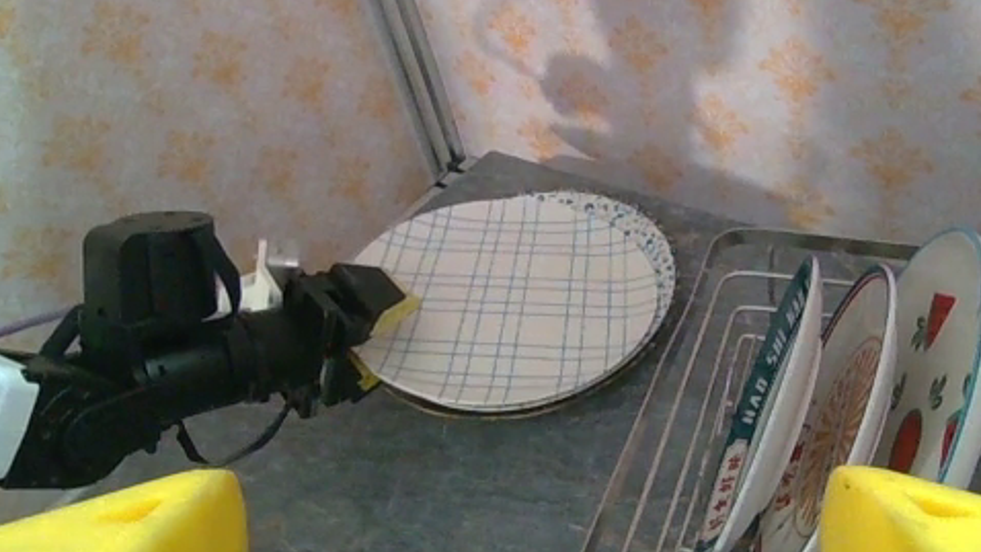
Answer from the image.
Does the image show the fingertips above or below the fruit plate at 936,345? below
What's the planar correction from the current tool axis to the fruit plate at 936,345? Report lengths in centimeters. 20.7 right and 17.0 down
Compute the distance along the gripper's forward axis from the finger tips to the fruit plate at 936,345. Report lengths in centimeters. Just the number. 26.5
